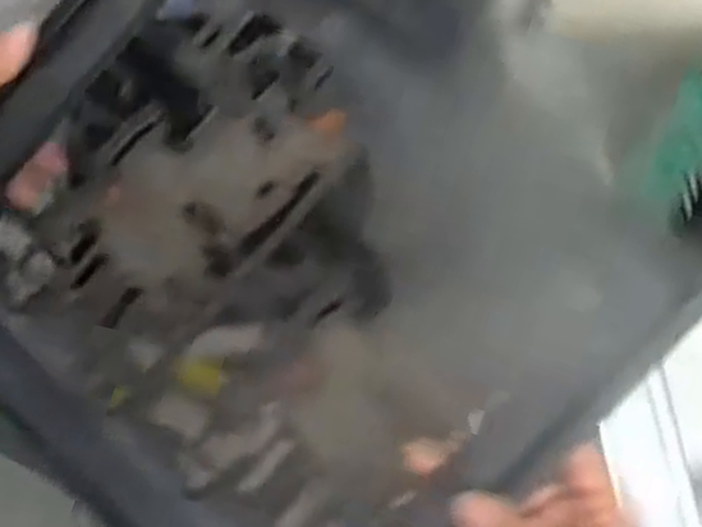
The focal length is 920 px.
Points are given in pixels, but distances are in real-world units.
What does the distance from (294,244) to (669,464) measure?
0.238 metres

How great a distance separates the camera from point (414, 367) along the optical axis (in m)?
0.429

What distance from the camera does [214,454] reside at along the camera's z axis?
44.2 centimetres

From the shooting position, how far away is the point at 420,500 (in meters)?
0.417

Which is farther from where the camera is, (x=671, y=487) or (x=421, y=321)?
(x=671, y=487)

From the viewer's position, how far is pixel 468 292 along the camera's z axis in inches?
16.77

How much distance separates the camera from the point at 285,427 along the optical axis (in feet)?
1.433

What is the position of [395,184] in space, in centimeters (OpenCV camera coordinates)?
(2.0, -3.7, 43.7)

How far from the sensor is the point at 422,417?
424 millimetres

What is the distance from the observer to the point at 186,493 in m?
0.443

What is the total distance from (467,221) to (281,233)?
0.293ft

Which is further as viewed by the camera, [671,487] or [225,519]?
[671,487]

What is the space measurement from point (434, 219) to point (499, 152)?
0.042 m

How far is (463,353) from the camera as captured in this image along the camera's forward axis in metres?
0.424

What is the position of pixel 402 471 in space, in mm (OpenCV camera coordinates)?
(22, 95, 422)

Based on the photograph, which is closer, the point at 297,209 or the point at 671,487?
the point at 297,209

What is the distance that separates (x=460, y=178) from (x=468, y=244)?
31 mm

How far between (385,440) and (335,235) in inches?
3.90

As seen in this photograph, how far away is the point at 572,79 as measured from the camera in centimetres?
59.0

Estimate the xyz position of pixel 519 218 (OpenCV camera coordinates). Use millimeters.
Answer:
(74, -20, 420)

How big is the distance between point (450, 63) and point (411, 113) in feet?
0.094
